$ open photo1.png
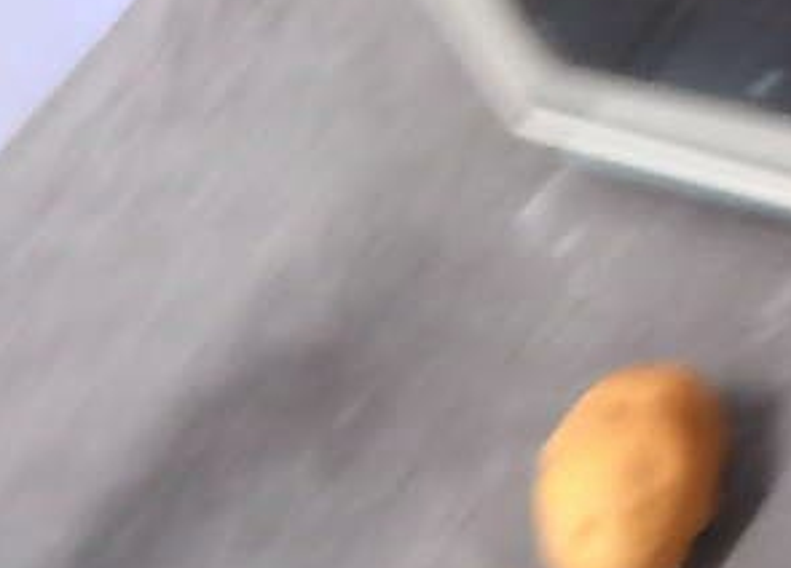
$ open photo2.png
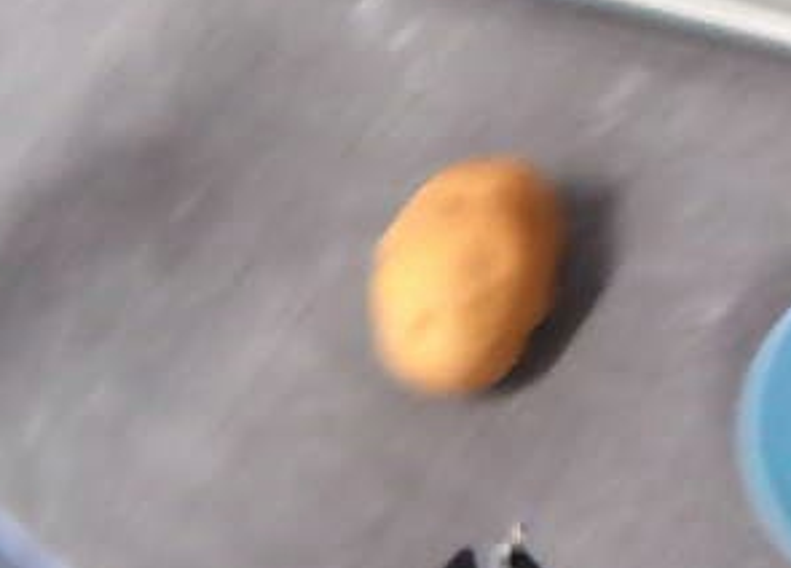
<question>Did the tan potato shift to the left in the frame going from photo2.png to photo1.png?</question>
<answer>No</answer>
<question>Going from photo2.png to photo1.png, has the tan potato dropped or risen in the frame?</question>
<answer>Dropped</answer>
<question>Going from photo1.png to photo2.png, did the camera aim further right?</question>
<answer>Yes</answer>
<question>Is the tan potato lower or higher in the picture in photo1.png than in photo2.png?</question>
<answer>Lower</answer>
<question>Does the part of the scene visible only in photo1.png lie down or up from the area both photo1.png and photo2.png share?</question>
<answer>Up</answer>
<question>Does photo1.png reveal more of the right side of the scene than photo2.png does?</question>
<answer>No</answer>
